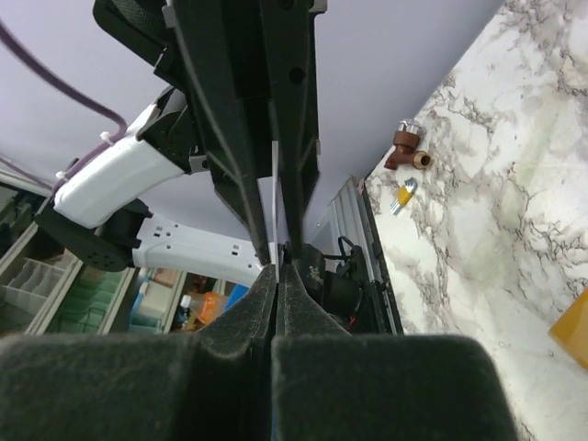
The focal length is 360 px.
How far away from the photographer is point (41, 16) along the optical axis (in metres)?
0.547

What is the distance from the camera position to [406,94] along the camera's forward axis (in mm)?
647

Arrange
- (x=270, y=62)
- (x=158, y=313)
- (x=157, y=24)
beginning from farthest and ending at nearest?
(x=158, y=313), (x=157, y=24), (x=270, y=62)

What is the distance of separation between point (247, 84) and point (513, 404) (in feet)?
1.077

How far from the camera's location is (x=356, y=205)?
2.306 ft

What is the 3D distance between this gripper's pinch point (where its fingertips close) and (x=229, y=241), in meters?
0.358

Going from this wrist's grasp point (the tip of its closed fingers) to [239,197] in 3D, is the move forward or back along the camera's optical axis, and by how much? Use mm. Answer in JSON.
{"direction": "forward", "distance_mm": 47}

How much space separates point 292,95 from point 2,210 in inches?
115.13

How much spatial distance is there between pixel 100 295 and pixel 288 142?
2070 mm

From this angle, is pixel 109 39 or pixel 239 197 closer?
pixel 239 197

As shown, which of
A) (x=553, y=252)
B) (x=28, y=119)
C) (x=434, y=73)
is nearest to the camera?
(x=553, y=252)

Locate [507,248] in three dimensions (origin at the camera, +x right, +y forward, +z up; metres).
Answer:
(0.213, 0.361, -0.026)

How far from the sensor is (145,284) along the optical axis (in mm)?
2178

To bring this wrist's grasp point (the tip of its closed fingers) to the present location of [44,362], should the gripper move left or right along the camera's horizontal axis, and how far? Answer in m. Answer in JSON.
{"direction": "left", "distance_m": 0.017}

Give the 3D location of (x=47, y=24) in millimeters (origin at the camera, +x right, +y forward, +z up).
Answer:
(-386, 553, 307)

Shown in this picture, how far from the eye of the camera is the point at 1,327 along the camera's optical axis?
179.8 centimetres

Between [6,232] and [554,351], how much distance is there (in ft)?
9.398

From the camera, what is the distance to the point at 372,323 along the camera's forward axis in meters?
0.511

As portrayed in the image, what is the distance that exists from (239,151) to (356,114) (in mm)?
564

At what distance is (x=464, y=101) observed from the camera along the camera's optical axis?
508 mm

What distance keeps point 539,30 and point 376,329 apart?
0.426m

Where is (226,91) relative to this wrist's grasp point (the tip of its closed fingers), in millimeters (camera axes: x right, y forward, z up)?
(-25, 12, 78)

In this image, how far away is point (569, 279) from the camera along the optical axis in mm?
297

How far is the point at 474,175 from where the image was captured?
44.0 centimetres

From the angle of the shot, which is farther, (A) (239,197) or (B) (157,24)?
(B) (157,24)

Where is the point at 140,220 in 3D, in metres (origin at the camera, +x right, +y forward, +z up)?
(-0.203, 0.466, 0.002)

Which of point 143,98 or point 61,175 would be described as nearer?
point 61,175
